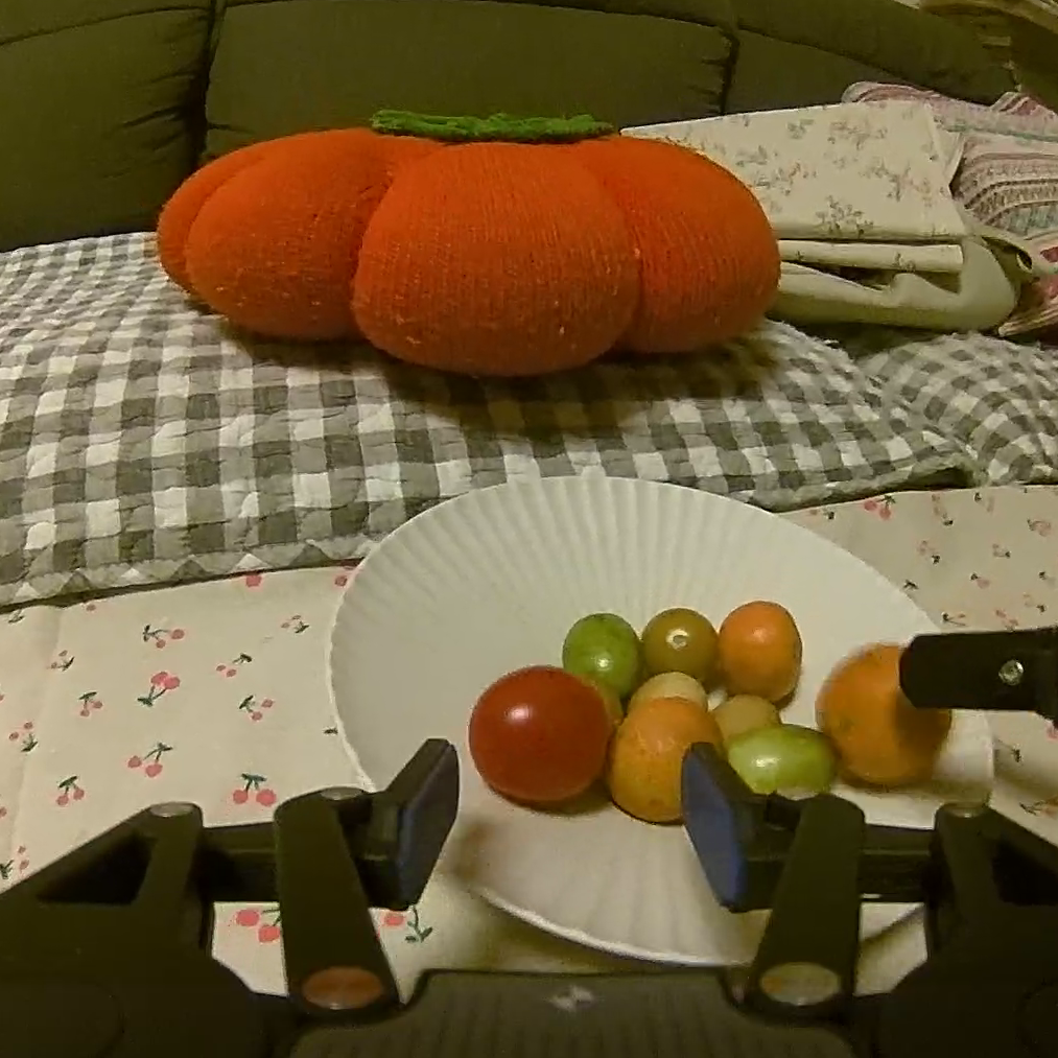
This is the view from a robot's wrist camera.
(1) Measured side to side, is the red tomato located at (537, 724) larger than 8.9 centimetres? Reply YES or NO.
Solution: NO
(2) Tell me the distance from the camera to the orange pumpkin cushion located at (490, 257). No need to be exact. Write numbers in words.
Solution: thirty centimetres
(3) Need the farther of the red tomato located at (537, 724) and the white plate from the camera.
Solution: the white plate
